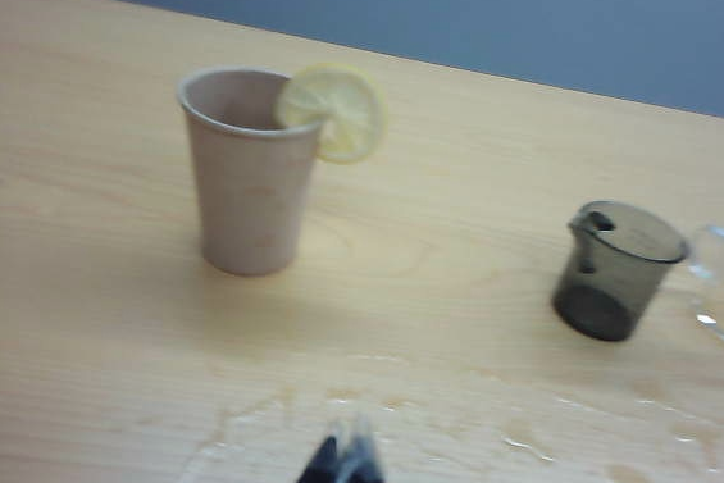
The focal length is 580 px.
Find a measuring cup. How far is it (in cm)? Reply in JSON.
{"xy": [600, 304], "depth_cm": 32.2}
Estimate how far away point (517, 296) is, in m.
0.35
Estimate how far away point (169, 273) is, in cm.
31.3
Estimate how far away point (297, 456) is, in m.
0.24
